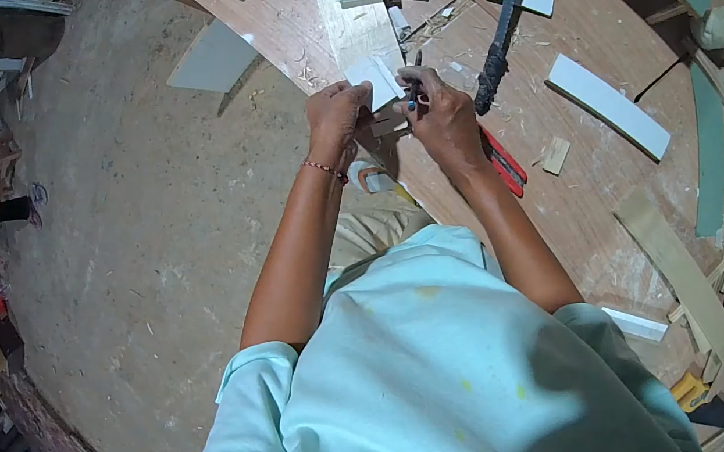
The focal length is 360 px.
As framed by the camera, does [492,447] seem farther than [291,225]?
No

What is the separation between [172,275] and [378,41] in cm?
151.0

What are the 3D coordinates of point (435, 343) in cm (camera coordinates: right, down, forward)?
(5.2, 8.3, 24.2)

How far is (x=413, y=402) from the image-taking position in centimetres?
18.8

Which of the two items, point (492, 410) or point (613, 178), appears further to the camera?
point (613, 178)

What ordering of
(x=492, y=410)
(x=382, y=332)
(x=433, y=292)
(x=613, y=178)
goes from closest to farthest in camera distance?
1. (x=492, y=410)
2. (x=382, y=332)
3. (x=433, y=292)
4. (x=613, y=178)

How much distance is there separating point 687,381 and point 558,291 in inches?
20.21

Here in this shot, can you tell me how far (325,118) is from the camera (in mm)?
336

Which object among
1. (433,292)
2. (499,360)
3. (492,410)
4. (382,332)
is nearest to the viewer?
(492,410)

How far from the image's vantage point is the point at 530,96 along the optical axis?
1.334 feet

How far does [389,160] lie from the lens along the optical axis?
0.46 meters

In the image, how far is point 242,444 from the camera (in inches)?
7.39

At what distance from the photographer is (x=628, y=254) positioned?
421 mm

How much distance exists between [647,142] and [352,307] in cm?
44.8

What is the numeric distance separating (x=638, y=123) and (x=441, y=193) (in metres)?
0.30

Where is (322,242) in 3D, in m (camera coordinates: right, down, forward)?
(-0.037, 0.015, 0.332)

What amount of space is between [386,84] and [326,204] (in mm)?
159

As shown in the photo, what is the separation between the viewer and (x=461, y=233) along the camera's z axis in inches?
17.30

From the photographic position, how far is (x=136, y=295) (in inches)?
65.60

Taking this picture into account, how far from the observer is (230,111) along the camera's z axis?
128.2 cm

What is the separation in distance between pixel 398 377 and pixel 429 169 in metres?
0.31

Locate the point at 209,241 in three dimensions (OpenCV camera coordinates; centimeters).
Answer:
(-64.8, 4.6, 142.3)
